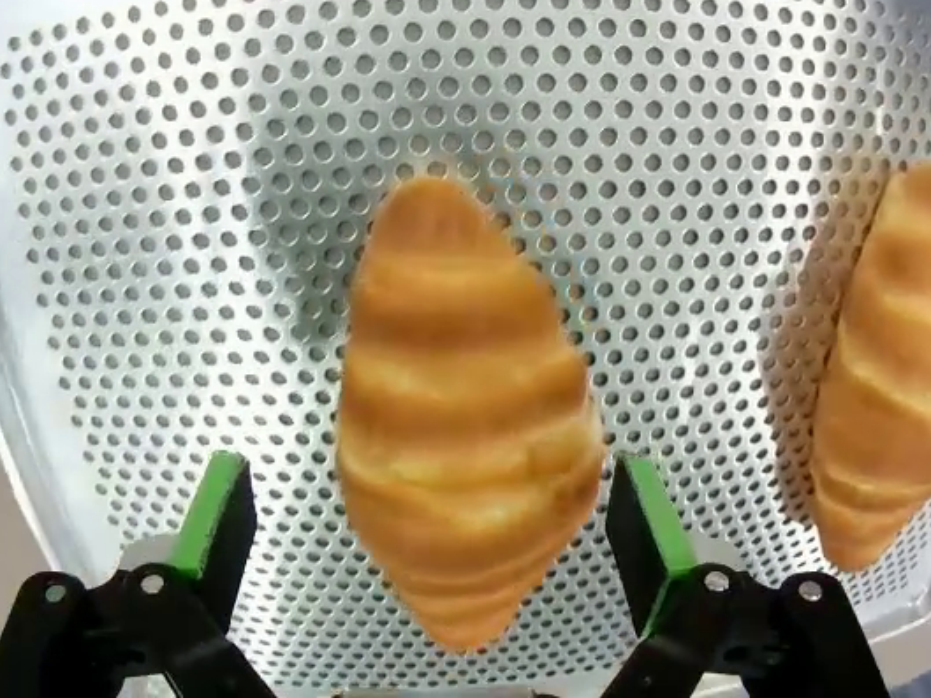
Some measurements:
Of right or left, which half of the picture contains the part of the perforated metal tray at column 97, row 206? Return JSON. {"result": "left"}
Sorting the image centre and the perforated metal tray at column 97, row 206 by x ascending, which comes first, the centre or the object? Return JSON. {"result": "the object"}
